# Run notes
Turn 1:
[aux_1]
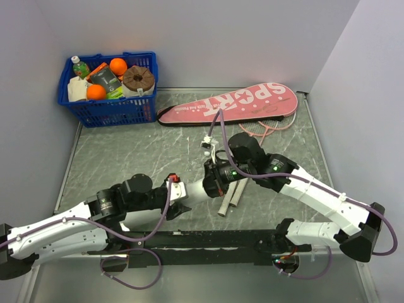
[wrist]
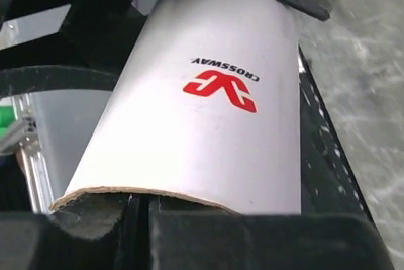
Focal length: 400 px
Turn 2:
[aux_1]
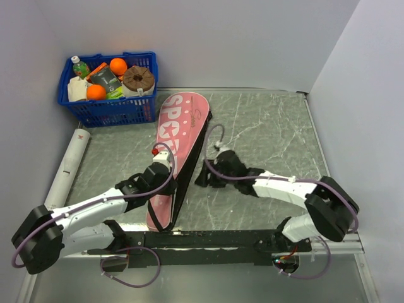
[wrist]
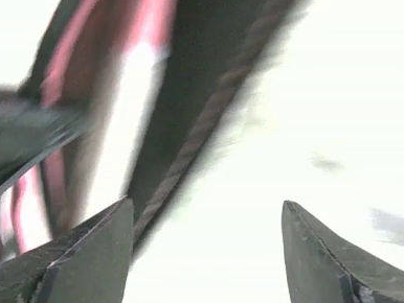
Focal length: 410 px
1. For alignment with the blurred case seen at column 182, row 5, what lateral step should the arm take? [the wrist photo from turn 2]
1.5cm left, approximately.
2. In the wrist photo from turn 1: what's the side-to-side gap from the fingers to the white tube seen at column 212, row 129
Close to 1.6cm right.
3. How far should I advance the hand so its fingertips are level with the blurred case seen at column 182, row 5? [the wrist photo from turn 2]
Close to 11.1cm.
